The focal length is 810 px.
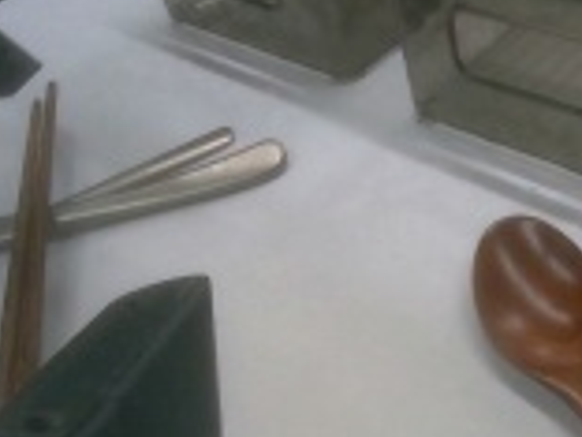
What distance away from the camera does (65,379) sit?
75mm

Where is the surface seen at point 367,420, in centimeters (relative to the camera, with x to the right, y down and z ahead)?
(2.4, 6.3, 24.8)

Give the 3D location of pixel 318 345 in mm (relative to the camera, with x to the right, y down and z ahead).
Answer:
(10, 43, 277)

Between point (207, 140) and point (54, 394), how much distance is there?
1.026ft

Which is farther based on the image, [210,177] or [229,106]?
[229,106]

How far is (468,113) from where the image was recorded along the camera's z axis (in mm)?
329

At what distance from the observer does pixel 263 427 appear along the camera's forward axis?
25.8cm

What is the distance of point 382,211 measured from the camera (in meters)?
0.318

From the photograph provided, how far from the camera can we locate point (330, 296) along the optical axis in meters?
0.292

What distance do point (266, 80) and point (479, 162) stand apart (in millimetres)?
132

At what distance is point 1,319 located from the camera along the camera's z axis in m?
0.316

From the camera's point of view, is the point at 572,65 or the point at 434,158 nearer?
the point at 572,65

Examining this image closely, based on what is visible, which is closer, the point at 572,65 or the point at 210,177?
the point at 572,65

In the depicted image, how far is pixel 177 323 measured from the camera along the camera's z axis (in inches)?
3.33

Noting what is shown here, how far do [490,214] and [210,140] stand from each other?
0.140 metres

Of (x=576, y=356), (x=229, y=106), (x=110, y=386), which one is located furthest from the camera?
(x=229, y=106)

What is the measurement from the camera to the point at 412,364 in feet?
0.850

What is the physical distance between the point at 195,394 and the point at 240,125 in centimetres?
30.7

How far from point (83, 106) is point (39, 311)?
15.2 cm

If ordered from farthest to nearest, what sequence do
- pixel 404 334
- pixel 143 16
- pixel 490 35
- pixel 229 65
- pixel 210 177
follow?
1. pixel 143 16
2. pixel 229 65
3. pixel 210 177
4. pixel 490 35
5. pixel 404 334

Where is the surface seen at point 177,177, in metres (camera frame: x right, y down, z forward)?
(-0.047, -0.017, 0.366)

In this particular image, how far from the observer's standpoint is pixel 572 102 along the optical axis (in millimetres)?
281

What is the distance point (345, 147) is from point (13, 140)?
17.7 centimetres
